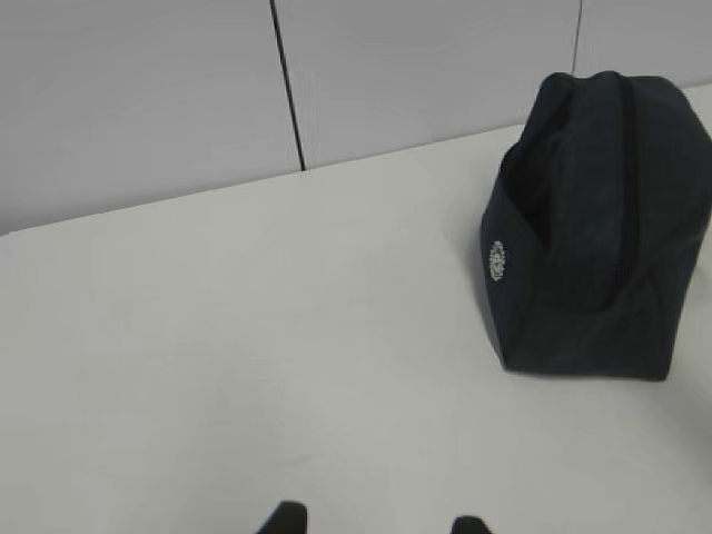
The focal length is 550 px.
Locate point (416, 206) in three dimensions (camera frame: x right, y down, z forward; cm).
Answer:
(6.8, -4.8, 61.6)

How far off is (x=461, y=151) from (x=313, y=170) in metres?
0.190

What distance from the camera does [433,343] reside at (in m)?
0.460

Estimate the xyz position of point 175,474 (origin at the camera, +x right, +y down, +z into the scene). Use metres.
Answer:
(-0.127, 0.159, 0.389)

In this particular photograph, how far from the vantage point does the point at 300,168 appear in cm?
71.7

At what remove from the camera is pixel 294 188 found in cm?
66.4

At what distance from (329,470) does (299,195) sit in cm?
34.9

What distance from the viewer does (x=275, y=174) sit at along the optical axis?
69.5cm

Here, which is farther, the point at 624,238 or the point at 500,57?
the point at 500,57

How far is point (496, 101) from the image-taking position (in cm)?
71.0

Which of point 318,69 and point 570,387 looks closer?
point 570,387

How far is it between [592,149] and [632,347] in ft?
0.482

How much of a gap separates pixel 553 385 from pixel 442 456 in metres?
0.105

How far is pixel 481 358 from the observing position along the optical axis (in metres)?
0.442

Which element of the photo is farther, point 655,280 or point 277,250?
point 277,250

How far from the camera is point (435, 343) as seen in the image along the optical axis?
459mm

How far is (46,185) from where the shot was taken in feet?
2.084

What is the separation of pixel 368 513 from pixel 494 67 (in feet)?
1.762

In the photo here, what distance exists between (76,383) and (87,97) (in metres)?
0.304

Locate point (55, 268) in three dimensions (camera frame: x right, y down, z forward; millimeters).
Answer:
(-319, 21, 585)

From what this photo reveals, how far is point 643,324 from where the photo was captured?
1.271 ft
